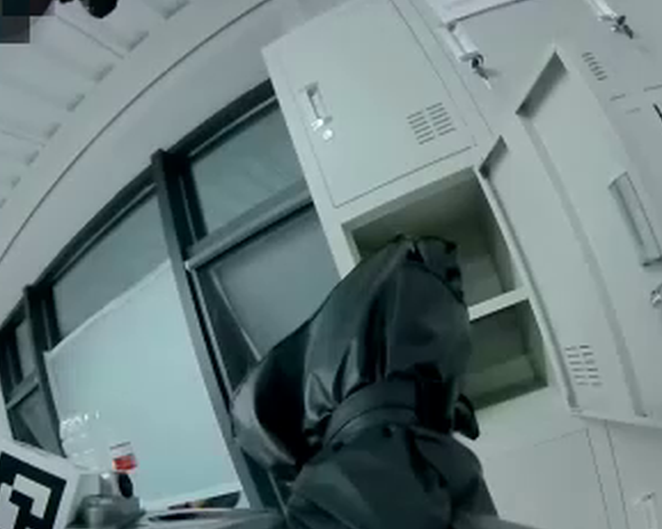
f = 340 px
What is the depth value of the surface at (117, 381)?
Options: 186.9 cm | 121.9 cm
186.9 cm

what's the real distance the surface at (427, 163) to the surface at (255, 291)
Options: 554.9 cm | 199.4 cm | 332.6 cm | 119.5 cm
119.5 cm

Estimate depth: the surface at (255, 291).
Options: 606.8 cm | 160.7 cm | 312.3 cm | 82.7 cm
160.7 cm

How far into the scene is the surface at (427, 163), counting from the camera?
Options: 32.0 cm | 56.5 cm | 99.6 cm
56.5 cm

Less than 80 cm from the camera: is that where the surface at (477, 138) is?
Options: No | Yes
Yes

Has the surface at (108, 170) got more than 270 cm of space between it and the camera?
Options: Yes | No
No

